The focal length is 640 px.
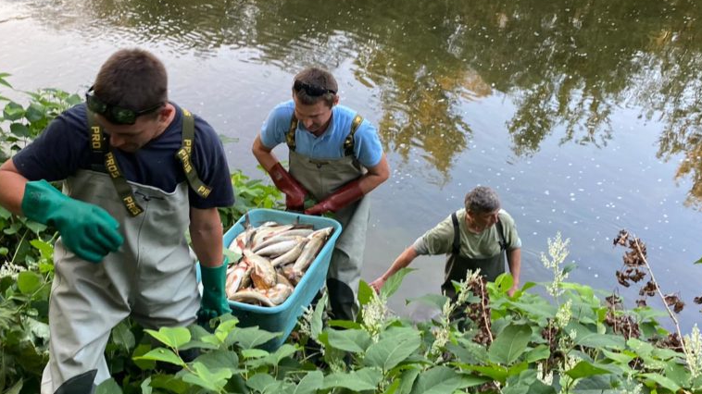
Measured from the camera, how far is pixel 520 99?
29.6 ft

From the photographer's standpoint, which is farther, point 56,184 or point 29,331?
point 56,184

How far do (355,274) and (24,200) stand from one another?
7.52 ft

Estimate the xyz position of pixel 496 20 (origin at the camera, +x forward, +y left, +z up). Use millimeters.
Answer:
(12140, -2697, 3264)

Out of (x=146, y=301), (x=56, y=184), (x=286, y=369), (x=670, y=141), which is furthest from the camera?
(x=670, y=141)

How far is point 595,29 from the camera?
11977 millimetres

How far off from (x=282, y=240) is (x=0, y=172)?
1.62 meters

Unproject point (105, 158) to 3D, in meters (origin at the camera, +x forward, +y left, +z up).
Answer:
(2.26, 0.88, 0.14)

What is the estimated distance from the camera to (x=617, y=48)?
1109 cm

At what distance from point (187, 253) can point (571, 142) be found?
21.4 ft

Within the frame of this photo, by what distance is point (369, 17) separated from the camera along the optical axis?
1175cm

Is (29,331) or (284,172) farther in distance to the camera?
(284,172)

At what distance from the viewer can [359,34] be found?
10.8 meters

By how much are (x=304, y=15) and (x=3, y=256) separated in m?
8.76

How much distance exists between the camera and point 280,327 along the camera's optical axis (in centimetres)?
305

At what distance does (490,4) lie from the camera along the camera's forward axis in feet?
43.2

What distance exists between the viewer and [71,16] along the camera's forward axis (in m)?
10.4

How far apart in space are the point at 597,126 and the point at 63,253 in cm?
765

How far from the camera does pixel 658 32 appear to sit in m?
11.9

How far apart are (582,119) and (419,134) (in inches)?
96.2

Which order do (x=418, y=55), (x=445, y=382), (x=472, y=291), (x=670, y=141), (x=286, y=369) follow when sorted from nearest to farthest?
(x=445, y=382) < (x=286, y=369) < (x=472, y=291) < (x=670, y=141) < (x=418, y=55)

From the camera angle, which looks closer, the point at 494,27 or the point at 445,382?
the point at 445,382

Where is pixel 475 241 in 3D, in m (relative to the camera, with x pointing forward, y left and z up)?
(4.30, -0.83, -0.30)
